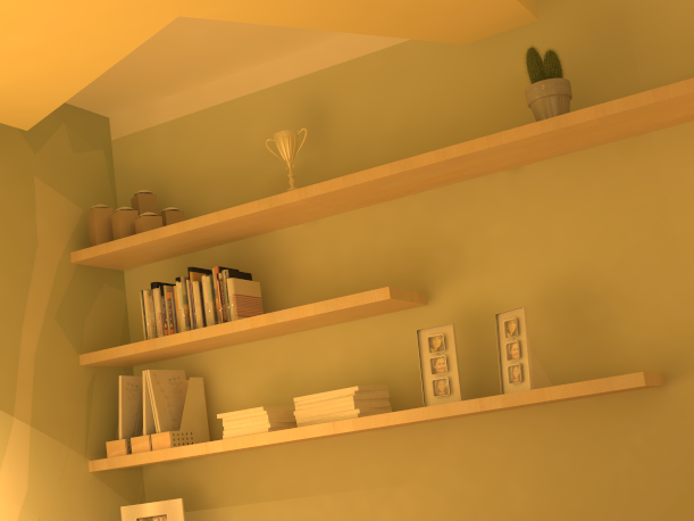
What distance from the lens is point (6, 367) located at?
353cm

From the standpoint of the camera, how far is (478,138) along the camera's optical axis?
124 inches

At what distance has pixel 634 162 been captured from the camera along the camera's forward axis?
322 cm

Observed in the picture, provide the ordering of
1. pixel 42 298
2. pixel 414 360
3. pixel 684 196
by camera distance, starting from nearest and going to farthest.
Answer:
pixel 684 196, pixel 414 360, pixel 42 298

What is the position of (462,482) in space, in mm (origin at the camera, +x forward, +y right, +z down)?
(3376, 391, 750)

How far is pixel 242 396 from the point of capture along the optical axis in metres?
3.84

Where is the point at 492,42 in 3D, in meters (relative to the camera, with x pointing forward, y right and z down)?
(3.50, 0.51, -0.76)

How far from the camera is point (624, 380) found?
9.38 ft

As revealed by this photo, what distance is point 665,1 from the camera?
3.23 metres

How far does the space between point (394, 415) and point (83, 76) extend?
57.7 inches

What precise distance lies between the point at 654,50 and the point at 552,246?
2.32ft

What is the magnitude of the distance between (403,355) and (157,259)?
1.15 m

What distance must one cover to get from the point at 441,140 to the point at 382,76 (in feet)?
1.16

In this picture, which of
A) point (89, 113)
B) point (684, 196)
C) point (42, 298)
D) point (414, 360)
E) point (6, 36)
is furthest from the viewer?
point (89, 113)

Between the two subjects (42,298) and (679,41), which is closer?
(679,41)

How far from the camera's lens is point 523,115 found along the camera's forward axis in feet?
11.2

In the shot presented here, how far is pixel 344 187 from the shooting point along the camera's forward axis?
11.1 ft

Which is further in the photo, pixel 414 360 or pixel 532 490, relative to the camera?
pixel 414 360

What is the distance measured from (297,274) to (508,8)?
126 cm

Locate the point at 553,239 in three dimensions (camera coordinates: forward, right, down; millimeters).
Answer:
(3318, 685, -70)

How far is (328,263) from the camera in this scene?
3.72m

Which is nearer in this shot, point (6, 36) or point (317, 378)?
point (6, 36)

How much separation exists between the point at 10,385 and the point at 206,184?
42.3 inches
